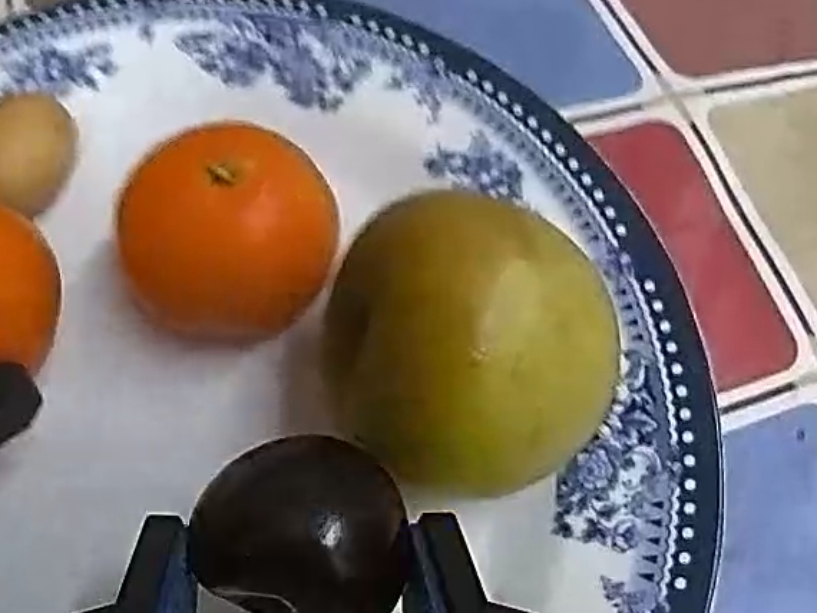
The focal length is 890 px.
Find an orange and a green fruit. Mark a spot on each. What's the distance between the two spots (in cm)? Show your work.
Orange: at (225, 218), depth ≈ 14.8 cm
Green fruit: at (472, 328), depth ≈ 12.0 cm
Gap across the image ≈ 4.0 cm
Depth gap = 14.8 - 12.0 = 2.8 cm
Distance = √(gap across the image² + depth gap²) = √(4.0² + 2.8²) = 4.9 cm
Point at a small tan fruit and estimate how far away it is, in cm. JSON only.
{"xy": [10, 148], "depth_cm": 17.1}
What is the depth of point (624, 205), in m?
0.16
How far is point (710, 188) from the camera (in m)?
0.18
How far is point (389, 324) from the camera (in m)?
0.12
